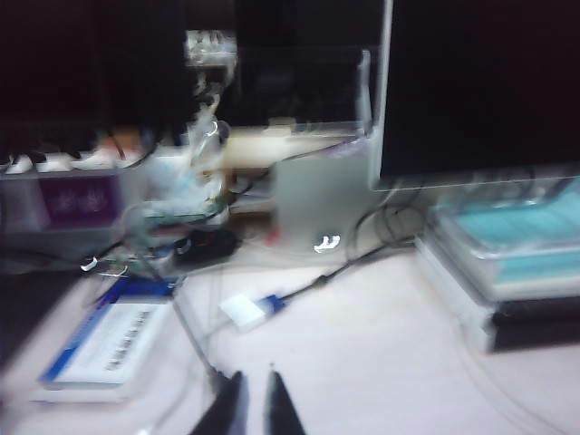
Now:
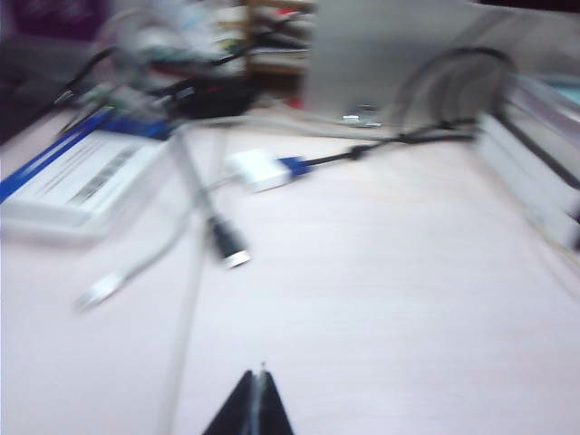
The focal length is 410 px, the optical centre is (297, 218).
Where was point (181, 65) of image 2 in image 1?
[180, 223]
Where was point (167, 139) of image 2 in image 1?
[173, 297]
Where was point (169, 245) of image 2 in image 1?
[184, 392]
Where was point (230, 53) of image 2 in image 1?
[216, 210]
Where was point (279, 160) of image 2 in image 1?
[262, 300]
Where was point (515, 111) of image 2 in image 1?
[438, 236]
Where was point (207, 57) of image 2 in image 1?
[199, 214]
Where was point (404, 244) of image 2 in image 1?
[360, 364]
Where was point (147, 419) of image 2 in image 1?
out of view
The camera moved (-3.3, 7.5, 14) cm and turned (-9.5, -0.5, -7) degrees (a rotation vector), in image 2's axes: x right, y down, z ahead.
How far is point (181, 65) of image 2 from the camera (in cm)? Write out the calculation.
Same point in image 1: (180, 223)
Lens distortion: small
Corrected for the turn = (180, 223) rotated by (9.5, 0.5, 7) degrees = (187, 140)
Disparity in y = 140 - 65 = 75 px
Pixels from centre = 140 - 218 = -78 px
Depth = (focal length * move down - pixels from centre * move ahead) / disparity = (410 * 7.5 - (-78) * 14) / 75 = (3075 - (-1092)) / 75 = 4167 / 75 = 55.6 cm
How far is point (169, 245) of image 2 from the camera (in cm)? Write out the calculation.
Same point in image 1: (184, 392)
Lens distortion: small
Corrected for the turn = (184, 392) rotated by (9.5, 0.5, 7) degrees = (178, 303)
Disparity in y = 303 - 245 = 58 px
Pixels from centre = 303 - 218 = 85 px
Depth = (focal length * move down - pixels from centre * move ahead) / disparity = (410 * 7.5 - 85 * 14) / 58 = (3075 - 1190) / 58 = 1885 / 58 = 32.5 cm
